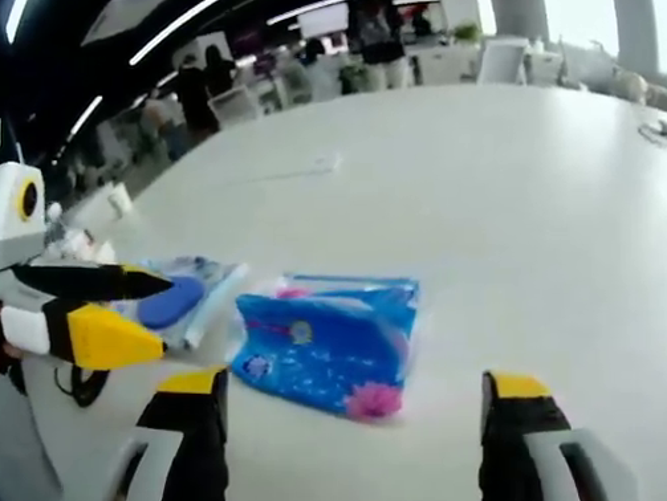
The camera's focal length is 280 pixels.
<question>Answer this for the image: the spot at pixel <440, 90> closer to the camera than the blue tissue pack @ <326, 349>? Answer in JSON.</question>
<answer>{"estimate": false}</answer>
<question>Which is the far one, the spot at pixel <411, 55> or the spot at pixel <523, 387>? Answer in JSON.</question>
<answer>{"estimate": "spot at pixel <411, 55>"}</answer>
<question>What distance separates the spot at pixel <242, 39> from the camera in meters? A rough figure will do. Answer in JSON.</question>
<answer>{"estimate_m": 2.6}</answer>
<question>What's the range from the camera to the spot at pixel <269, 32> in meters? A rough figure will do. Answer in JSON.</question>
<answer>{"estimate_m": 2.7}</answer>
